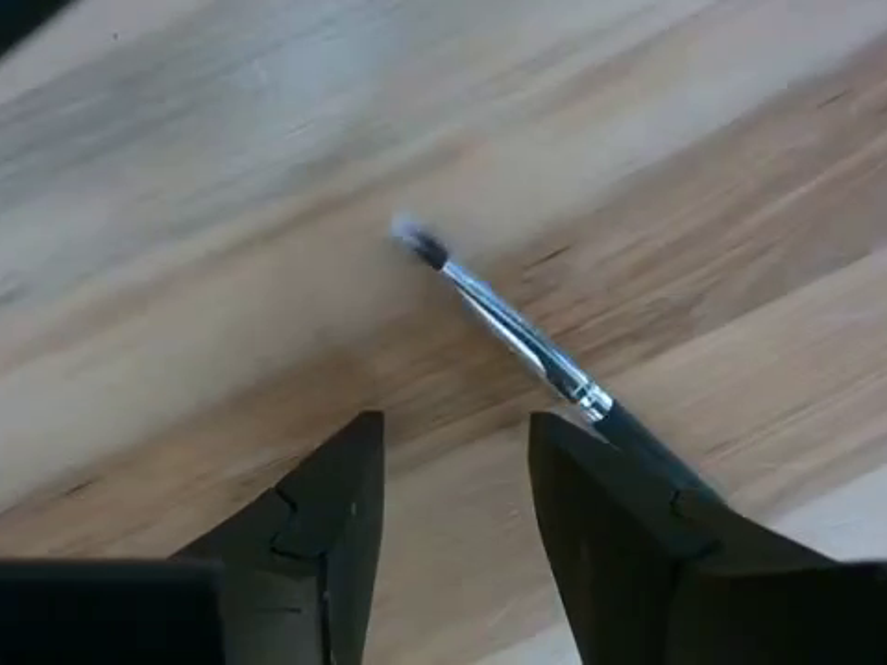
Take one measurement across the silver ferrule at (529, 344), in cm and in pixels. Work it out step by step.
Real size ~ 4.3 cm
Edges: (444, 267), (606, 414)
Apparent size = sqrt((606 - 444)**2 + (414 - 267)**2) = 219 px
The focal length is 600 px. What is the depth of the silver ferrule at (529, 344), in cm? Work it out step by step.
Depth = focal length * real size / apparent size = 600 * 4.3 / 219 = 11.8 cm
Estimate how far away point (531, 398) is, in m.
0.118
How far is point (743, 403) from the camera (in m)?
0.123
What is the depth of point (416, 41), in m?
0.103
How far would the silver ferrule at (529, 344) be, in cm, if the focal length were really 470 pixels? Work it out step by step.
Depth = focal length * real size / apparent size = 470 * 4.3 / 219 = 9.2 cm
